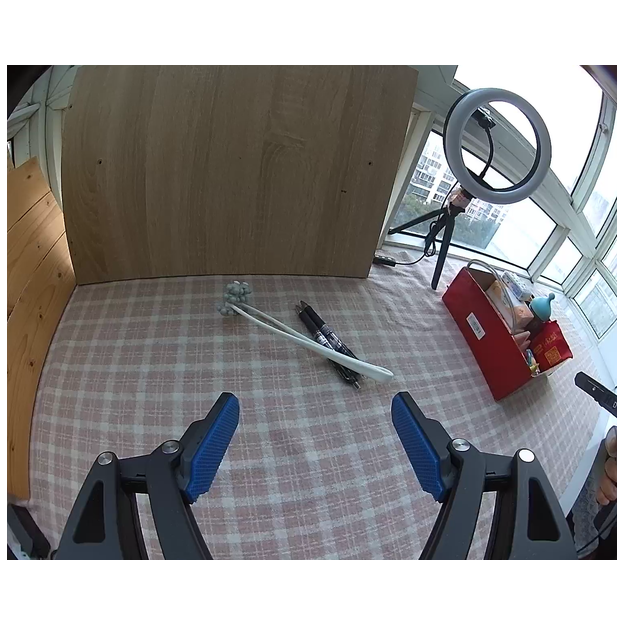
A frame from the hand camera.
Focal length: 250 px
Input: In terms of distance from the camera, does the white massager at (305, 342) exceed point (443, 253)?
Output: No
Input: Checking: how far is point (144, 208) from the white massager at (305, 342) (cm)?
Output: 30.6
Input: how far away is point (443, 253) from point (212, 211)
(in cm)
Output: 44.3
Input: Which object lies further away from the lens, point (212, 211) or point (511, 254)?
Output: point (511, 254)
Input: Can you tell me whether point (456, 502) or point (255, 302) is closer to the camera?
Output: point (456, 502)
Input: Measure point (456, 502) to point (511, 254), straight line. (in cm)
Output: 106.5
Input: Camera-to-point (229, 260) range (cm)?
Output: 37.3
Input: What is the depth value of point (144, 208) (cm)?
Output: 28.1
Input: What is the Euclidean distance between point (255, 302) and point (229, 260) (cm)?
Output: 8.5
